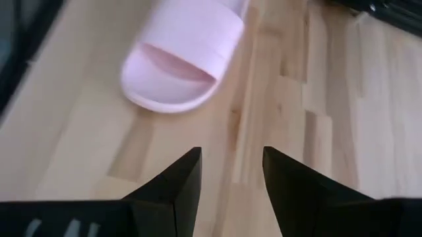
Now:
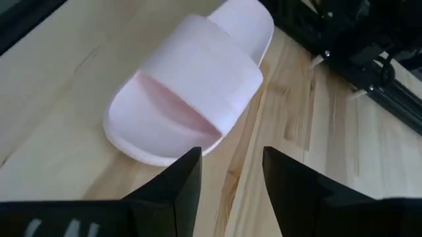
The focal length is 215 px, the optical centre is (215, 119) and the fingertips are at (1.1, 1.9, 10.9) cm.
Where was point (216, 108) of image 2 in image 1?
[207, 59]
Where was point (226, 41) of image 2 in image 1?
[206, 4]
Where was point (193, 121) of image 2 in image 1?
[191, 73]
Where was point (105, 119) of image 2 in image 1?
[122, 84]
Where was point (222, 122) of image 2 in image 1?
[214, 69]
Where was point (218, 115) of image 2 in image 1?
[210, 64]
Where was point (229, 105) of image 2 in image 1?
[217, 55]
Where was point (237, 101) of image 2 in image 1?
[223, 49]
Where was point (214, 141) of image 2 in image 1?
[211, 86]
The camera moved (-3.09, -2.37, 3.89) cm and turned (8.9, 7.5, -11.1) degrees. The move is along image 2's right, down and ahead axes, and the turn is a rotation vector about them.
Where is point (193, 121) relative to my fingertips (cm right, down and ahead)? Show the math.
Match in image 1: (191, 73)
Lens distortion: small
Without the rotation = (191, 73) rotated by (-8.9, -7.5, 11.1) degrees = (169, 100)
Parallax in x = 169 - 193 = -24 px
Pixels from centre = 169 - 215 = -46 px
Depth = (focal length * move right - pixels from centre * move ahead) / parallax = (215 * (-3.09) - (-46) * 3.89) / (-24) = (-664.35 - (-178.94)) / (-24) = -485.41 / (-24) = 20.2 cm
Right of the camera = (x - centre x) * depth / focal length = (193 - 215) * 20.2 / 215 = -2.1 cm
Down from the camera = (y - centre y) * depth / focal length = (121 - 119) * 20.2 / 215 = 0.2 cm
Offset = (right, down, depth) - fingertips = (-2.1, 0.2, 20.2) - (1.1, 1.9, 10.9) = (-3.2, -1.7, 9.3) cm
Would closing now pinch that exact spot? no
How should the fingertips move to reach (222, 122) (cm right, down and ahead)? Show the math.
Match in image 1: (214, 69)
Lens distortion: small
Without the rotation = (214, 69) rotated by (-8.9, -7.5, 11.1) degrees = (192, 101)
Parallax in x = 192 - 222 = -30 px
Pixels from centre = 192 - 215 = -23 px
Depth = (focal length * move right - pixels from centre * move ahead) / parallax = (215 * (-3.09) - (-23) * 3.89) / (-30) = (-664.35 - (-89.47)) / (-30) = -574.88 / (-30) = 19.2 cm
Right of the camera = (x - centre x) * depth / focal length = (222 - 215) * 19.2 / 215 = 0.6 cm
Down from the camera = (y - centre y) * depth / focal length = (122 - 119) * 19.2 / 215 = 0.3 cm
Offset = (right, down, depth) - fingertips = (0.6, 0.3, 19.2) - (1.1, 1.9, 10.9) = (-0.5, -1.6, 8.3) cm
Would closing now pinch that exact spot? no
